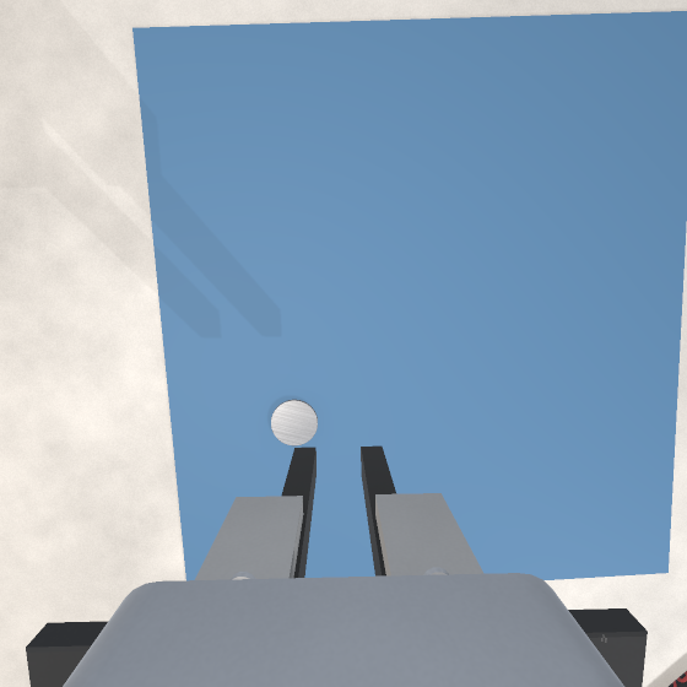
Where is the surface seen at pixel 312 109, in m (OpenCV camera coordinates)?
(-0.015, -0.114, 0.181)

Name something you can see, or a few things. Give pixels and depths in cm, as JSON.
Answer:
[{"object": "coin", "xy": [295, 422], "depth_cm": 19.5}]

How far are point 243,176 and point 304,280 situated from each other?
0.193 feet

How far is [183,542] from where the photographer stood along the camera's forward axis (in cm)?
20.3

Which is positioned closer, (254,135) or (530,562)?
(254,135)

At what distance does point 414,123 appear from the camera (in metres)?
0.183

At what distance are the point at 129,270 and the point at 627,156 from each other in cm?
25.7

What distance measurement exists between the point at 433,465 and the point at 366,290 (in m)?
0.101

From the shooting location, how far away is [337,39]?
178 millimetres

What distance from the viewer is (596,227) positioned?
0.625ft

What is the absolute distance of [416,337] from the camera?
194mm

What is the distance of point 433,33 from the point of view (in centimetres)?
17.9

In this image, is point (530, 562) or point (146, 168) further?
point (530, 562)

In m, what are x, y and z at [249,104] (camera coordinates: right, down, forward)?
(-0.045, -0.115, 0.180)

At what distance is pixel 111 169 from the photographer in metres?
0.183

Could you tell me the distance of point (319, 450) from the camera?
0.199 m

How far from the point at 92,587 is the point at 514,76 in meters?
0.346
